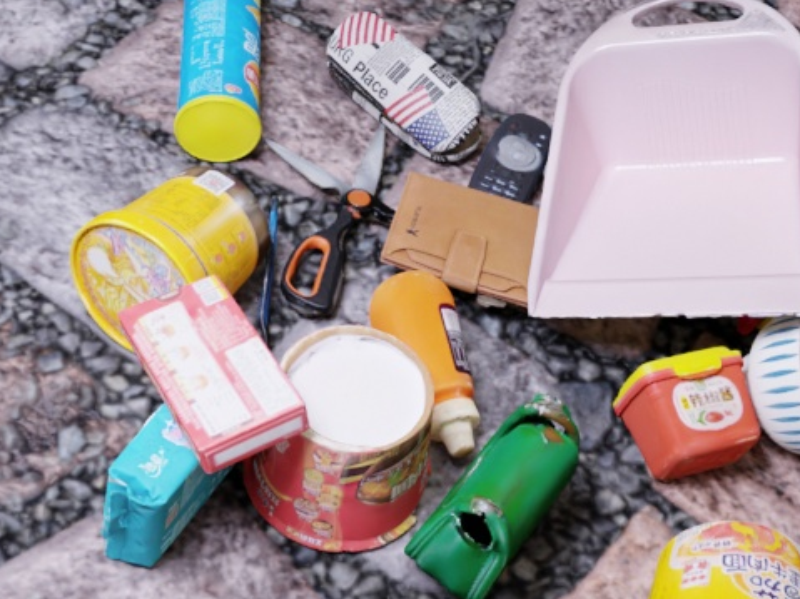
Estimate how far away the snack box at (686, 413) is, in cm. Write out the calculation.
Edges: (613, 409), (745, 375)
Real size ~ 10.3 cm
Size in the image = sqrt((745 - 613)**2 + (409 - 375)**2) = 136 px
Focal length ~ 1530 px
Distance from the camera = focal length * real size / size in the image = 1530 * 10.3 / 136 = 115.9 cm
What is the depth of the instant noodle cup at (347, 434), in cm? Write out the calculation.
Edges: (337, 324), (337, 551)
Real size ~ 15.9 cm
Size in the image = 551 - 324 = 227 px
Distance from the camera = focal length * real size / size in the image = 1530 * 15.9 / 227 = 107.2 cm
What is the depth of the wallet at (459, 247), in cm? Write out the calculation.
Edges: (392, 219), (531, 259)
Real size ~ 11.6 cm
Size in the image = sqrt((531 - 392)**2 + (259 - 219)**2) = 145 px
Distance from the camera = focal length * real size / size in the image = 1530 * 11.6 / 145 = 122.4 cm
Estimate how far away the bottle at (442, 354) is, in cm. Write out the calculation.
Edges: (382, 281), (475, 448)
Real size ~ 14.4 cm
Size in the image = sqrt((475 - 382)**2 + (448 - 281)**2) = 191 px
Distance from the camera = focal length * real size / size in the image = 1530 * 14.4 / 191 = 115.4 cm
